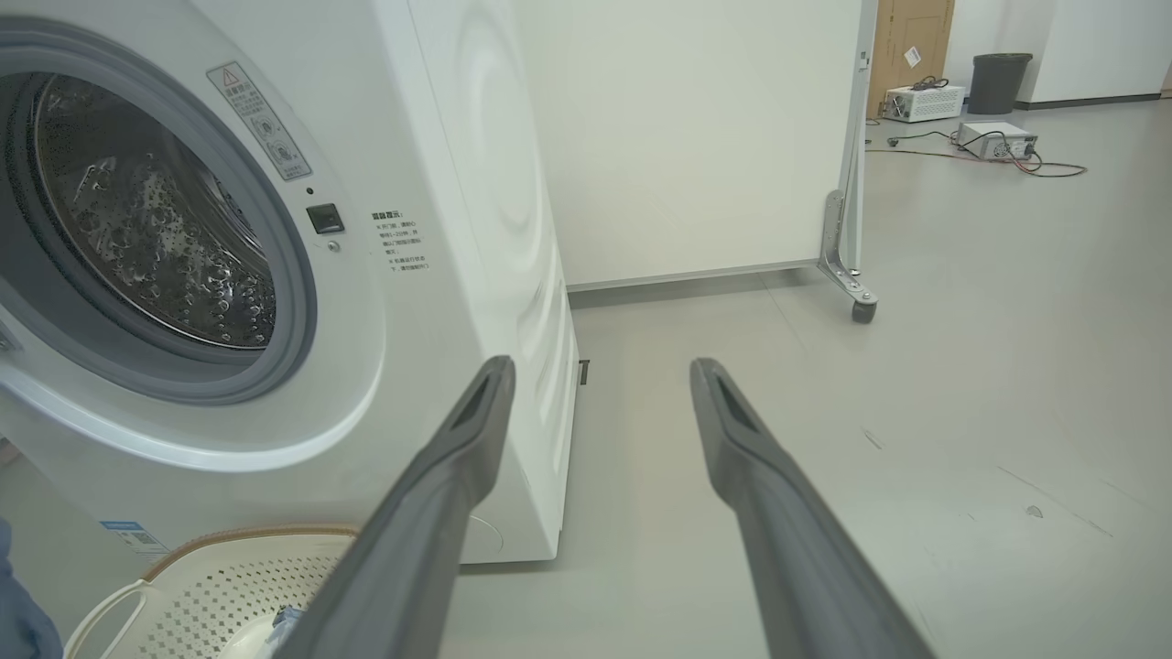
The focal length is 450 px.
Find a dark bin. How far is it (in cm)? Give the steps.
Location: (999, 70)
Endpoints: (972, 80), (1019, 85)
Size in pixels = √((1019 - 972)² + (85 - 80)²) = 47 px
True size ≈ 23.3 cm
Distance from the camera = focal length × true size / size in pixels = 450 × 23.3 / 47 = 223.1 cm
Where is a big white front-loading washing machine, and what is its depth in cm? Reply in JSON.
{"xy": [278, 245], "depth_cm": 33.7}
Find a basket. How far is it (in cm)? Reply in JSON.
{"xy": [213, 593], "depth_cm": 49.6}
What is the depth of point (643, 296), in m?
1.12
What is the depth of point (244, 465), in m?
0.45
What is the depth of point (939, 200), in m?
1.36
